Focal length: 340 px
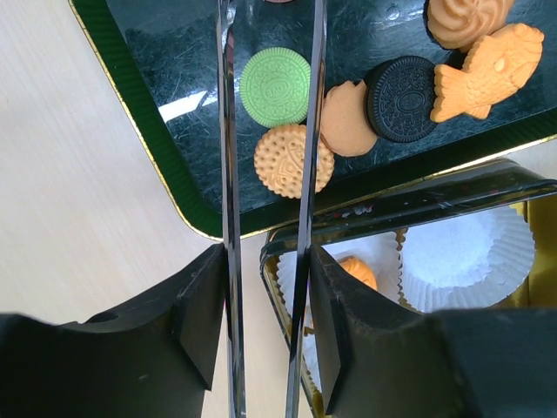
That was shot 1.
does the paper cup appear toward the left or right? right
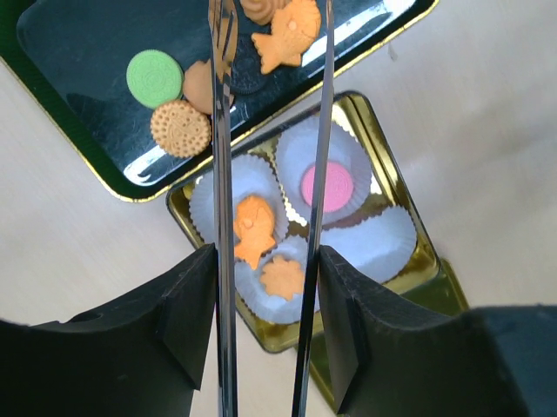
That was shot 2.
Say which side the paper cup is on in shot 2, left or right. right
